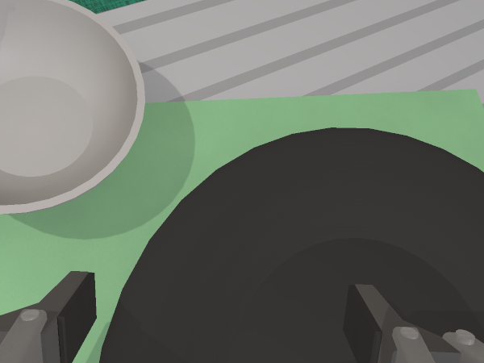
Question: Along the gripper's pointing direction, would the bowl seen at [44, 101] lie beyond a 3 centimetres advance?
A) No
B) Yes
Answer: B

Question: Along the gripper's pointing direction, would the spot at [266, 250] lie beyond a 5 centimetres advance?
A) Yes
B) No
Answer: B

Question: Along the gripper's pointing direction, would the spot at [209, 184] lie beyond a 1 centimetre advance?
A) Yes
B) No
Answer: A

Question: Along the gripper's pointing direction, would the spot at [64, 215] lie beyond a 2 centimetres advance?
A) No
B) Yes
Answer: B

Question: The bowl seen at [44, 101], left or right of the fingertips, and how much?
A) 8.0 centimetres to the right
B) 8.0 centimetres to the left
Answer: B

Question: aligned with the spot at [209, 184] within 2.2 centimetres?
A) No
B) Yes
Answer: A

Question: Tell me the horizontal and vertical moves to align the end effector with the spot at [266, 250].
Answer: 1.9 centimetres to the right; 0.2 centimetres up.

